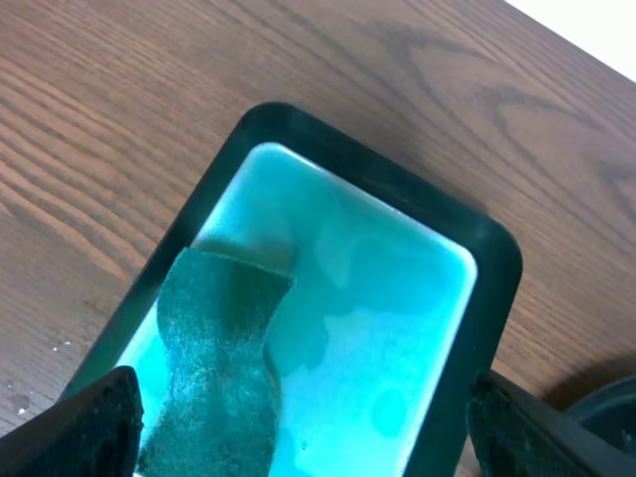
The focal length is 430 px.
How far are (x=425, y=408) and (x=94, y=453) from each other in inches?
8.60

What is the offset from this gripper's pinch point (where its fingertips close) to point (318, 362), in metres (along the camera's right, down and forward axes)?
(0.004, 0.039, 0.157)

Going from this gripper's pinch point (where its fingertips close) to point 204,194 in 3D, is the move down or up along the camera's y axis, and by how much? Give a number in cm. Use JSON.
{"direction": "up", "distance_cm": 6.0}

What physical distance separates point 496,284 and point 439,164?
0.093 metres

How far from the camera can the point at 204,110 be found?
0.280m

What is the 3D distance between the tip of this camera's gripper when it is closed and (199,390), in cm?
13.1

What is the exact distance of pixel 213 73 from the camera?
28.8 cm

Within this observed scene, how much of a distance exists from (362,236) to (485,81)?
168 mm

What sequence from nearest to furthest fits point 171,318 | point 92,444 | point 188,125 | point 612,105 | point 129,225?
point 92,444 < point 171,318 < point 129,225 < point 188,125 < point 612,105

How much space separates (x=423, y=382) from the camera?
0.862 ft

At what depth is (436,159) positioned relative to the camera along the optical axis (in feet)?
1.014

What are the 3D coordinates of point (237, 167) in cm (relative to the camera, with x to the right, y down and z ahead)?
(-5.0, -4.4, 26.7)

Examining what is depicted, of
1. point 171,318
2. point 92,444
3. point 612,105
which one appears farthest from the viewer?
point 612,105

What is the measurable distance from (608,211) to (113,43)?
0.376 metres

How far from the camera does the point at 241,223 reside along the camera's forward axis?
262mm

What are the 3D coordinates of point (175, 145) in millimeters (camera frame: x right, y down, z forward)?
(-90, -59, 270)

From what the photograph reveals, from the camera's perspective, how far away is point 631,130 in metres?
0.356

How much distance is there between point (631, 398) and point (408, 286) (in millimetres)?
167

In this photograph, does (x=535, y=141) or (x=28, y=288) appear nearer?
(x=28, y=288)

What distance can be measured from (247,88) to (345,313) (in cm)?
16.3

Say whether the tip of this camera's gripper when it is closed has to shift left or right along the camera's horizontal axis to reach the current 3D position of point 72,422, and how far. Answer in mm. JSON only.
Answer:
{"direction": "left", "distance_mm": 37}

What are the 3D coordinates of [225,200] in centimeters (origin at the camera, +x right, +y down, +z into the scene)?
(-5.7, -2.3, 26.3)

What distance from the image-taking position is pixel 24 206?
0.241 meters

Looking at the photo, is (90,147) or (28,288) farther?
(90,147)

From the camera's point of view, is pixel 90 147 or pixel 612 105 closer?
pixel 90 147

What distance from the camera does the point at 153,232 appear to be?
253 millimetres

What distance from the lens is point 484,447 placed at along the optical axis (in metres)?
0.090
